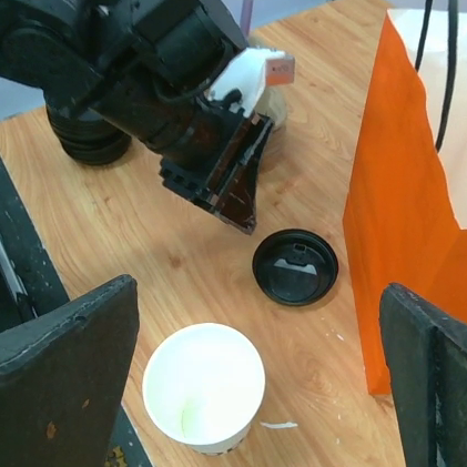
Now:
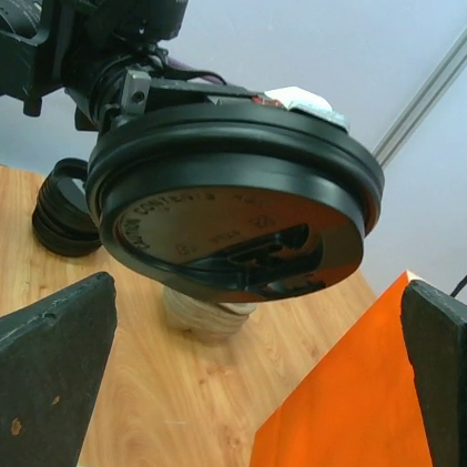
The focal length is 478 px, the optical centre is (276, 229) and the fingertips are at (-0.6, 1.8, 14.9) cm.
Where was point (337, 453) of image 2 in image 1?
[390, 220]
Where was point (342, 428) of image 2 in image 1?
[387, 197]
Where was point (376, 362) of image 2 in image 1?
[392, 122]
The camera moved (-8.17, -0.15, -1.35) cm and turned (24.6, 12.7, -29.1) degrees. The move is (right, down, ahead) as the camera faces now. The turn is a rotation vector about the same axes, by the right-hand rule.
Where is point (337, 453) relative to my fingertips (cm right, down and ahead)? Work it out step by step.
Match in image 1: (390, 220)
Lens distortion: small
With the camera's turn undone = (390, 220) rotated by (-24.6, -12.7, 29.1) degrees = (225, 462)
Disparity in x = 225 - 337 = -112 px
Pixels from centre = 225 - 276 = -51 px
Depth = (focal length × move right - pixels from centre × move ahead) / disparity = (478 × (-8.17) - (-51) × (-1.35)) / (-112) = (-3905.26 - 68.85) / (-112) = -3974.11 / (-112) = 35.5 cm
Right of the camera ≈ 4.6 cm
Down from the camera ≈ 16.8 cm
Offset = (right, down, depth) - fingertips = (4.6, 16.8, 35.5) - (-0.6, 1.8, 14.9) = (5.2, 15.0, 20.6) cm
Between the fingers? no
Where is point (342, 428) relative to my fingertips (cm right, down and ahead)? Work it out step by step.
Match in image 1: (387, 197)
Lens distortion: small
With the camera's turn undone = (387, 197) rotated by (-24.6, -12.7, 29.1) degrees = (234, 436)
Disparity in x = 234 - 342 = -108 px
Pixels from centre = 234 - 276 = -42 px
Depth = (focal length × move right - pixels from centre × move ahead) / disparity = (478 × (-8.17) - (-42) × (-1.35)) / (-108) = (-3905.26 - 56.7) / (-108) = -3961.96 / (-108) = 36.7 cm
Right of the camera ≈ 5.1 cm
Down from the camera ≈ 15.5 cm
Offset = (right, down, depth) - fingertips = (5.1, 15.5, 36.7) - (-0.6, 1.8, 14.9) = (5.7, 13.7, 21.8) cm
Between the fingers? no
